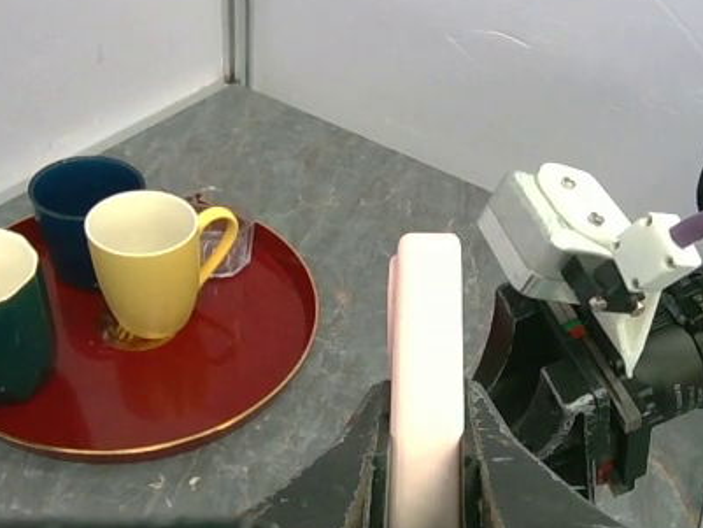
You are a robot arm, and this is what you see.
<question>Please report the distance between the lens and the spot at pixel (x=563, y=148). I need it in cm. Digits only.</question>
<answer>79.4</answer>
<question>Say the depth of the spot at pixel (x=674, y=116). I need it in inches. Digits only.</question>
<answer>28.0</answer>
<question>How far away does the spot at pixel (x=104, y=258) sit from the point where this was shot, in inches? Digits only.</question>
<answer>20.8</answer>
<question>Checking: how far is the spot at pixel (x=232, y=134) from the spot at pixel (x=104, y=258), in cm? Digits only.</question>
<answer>36.6</answer>
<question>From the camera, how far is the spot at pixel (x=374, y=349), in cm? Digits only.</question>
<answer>61.6</answer>
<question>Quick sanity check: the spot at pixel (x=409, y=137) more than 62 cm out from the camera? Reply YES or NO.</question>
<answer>YES</answer>
